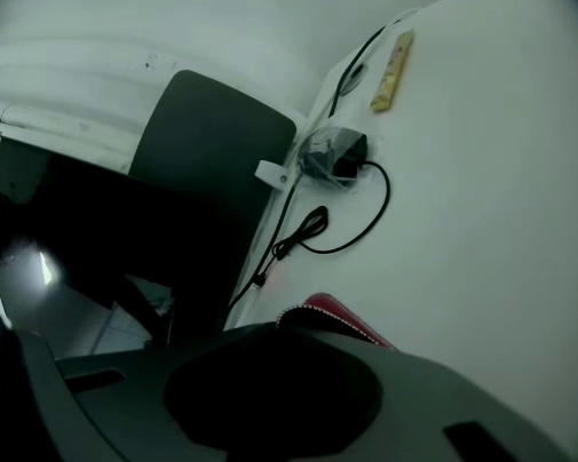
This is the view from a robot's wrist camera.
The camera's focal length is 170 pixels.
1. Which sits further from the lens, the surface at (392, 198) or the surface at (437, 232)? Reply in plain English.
Of the surface at (437, 232) and the surface at (392, 198), the one sitting further away is the surface at (392, 198).
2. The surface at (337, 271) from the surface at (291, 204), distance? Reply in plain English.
Straight-line distance, the surface at (337, 271) to the surface at (291, 204): 141 millimetres.
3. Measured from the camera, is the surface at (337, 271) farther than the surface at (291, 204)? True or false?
false
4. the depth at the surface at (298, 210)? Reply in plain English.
From the viewpoint of this photo, the surface at (298, 210) is 236 millimetres away.
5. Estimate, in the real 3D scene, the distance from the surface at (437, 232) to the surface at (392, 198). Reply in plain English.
In the real scene, the surface at (437, 232) and the surface at (392, 198) are separated by 45 millimetres, point to point.
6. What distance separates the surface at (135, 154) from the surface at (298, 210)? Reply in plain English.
The vector from the surface at (135, 154) to the surface at (298, 210) has a length of 270 millimetres.
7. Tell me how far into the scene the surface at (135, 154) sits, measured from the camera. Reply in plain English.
From the viewpoint of this photo, the surface at (135, 154) is 205 millimetres away.
